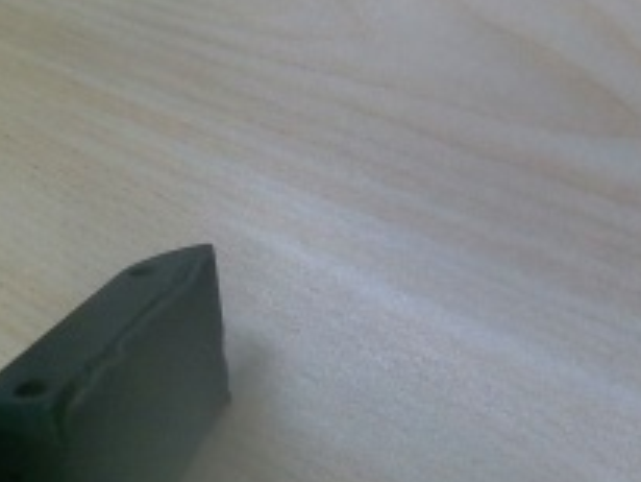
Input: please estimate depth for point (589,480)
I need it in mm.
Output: 99 mm
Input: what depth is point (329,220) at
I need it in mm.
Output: 131 mm
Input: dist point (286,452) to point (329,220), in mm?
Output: 43 mm
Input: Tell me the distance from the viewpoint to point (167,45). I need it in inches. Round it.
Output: 6 in
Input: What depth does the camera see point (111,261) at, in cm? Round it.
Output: 14 cm
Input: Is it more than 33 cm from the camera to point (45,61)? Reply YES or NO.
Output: NO
